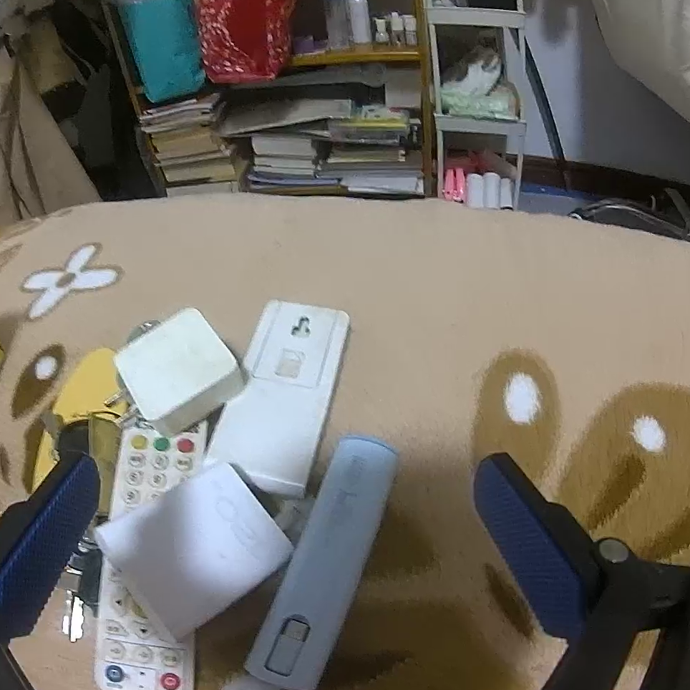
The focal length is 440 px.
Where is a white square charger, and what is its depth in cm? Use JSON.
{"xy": [178, 370], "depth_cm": 19.7}
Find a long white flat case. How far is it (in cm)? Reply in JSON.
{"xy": [289, 397], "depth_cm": 21.0}
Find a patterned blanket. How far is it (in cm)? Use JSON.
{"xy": [432, 297], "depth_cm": 25.8}
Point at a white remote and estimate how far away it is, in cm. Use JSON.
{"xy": [143, 654], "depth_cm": 13.4}
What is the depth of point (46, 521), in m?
0.07
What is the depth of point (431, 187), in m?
0.93
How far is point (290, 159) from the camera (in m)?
0.97
